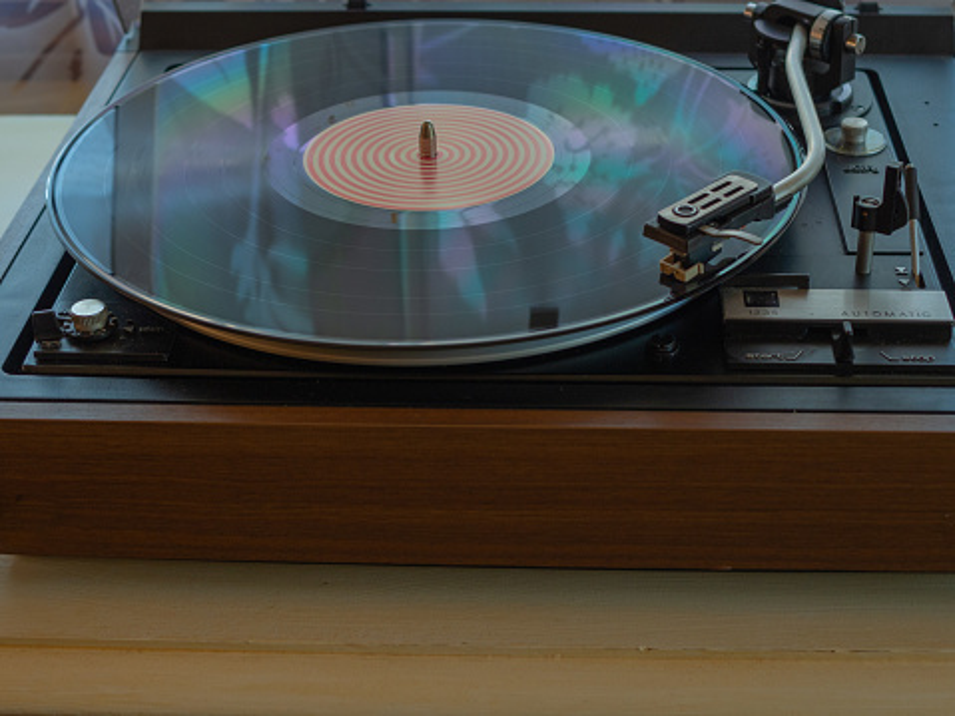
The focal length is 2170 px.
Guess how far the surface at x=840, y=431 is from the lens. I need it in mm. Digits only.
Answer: 742
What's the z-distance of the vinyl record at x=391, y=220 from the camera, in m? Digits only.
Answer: 0.827
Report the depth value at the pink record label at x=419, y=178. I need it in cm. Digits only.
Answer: 87.2
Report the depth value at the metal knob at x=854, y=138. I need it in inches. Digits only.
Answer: 35.1
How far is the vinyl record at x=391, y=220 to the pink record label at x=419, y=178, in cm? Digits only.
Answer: 5.0
